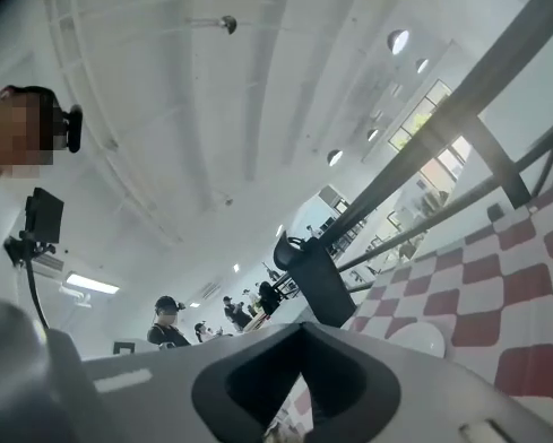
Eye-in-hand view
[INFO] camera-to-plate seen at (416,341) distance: 8.9 inches
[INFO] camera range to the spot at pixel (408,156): 15.8 inches
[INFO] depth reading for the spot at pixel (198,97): 93.8 inches
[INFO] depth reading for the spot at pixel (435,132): 12.0 inches
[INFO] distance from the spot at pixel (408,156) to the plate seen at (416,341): 19.2 inches
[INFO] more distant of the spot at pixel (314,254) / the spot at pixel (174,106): the spot at pixel (174,106)
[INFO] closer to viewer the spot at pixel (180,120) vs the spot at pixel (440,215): the spot at pixel (440,215)
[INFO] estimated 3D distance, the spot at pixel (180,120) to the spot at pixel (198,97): 17.5 inches
